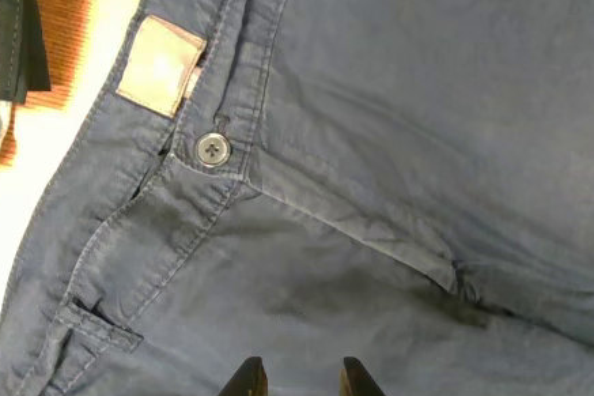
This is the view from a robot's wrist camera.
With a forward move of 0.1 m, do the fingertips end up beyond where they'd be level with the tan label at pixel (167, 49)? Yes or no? no
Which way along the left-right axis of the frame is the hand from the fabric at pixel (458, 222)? left
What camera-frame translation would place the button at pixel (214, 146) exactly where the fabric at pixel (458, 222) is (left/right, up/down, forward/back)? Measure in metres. 0.14 m to the right, 0.04 m down, 0.04 m forward
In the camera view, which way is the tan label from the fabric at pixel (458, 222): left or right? left
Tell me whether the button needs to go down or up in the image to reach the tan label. up
